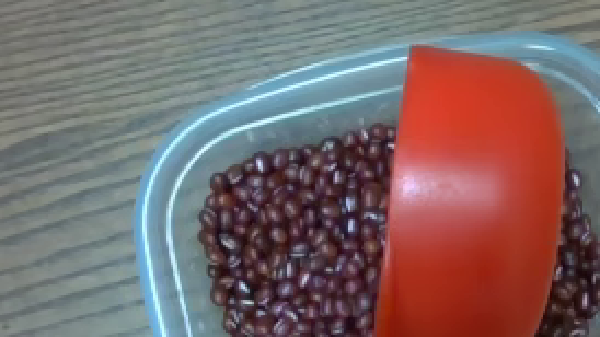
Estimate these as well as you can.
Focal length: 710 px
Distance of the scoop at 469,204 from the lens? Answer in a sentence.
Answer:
The distance between the camera and the scoop at 469,204 comes out to 0.135 metres.
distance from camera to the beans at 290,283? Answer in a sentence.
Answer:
Along the camera's viewing axis, the beans at 290,283 are 0.234 metres out.
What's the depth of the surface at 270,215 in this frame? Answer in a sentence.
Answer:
The camera depth at the surface at 270,215 is 0.240 metres.
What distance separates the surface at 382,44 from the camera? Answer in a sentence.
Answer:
The estimated depth of the surface at 382,44 from the camera is 0.297 metres.
